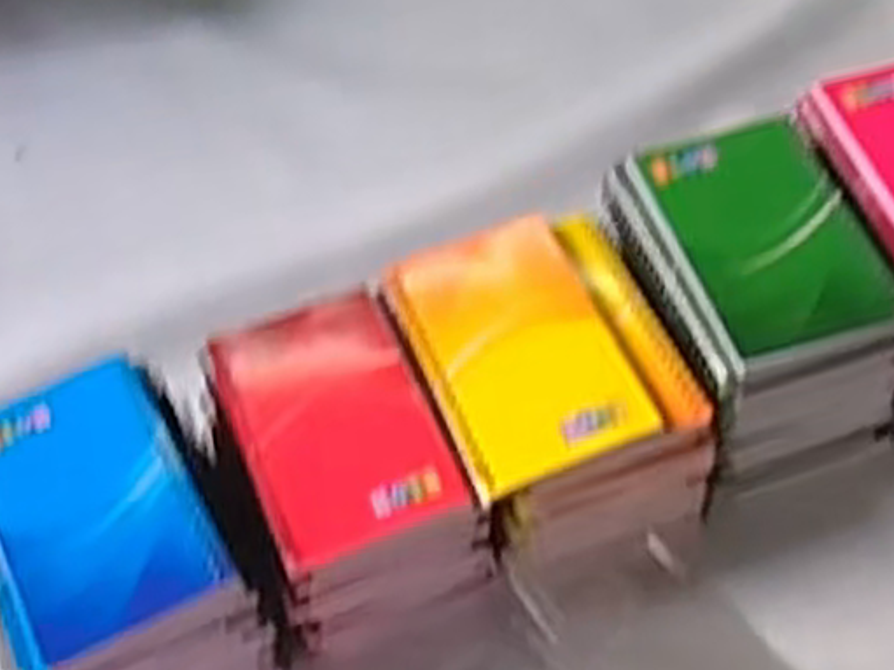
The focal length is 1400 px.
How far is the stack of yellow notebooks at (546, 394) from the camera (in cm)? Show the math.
Edge pixels: (494, 226), (641, 543)
True span: about 16.3 cm
Apparent span = sqrt((641 - 494)^2 + (543 - 226)^2) = 349 px
Distance = focal length * true span / apparent span = 1400 * 16.3 / 349 = 65.4 cm
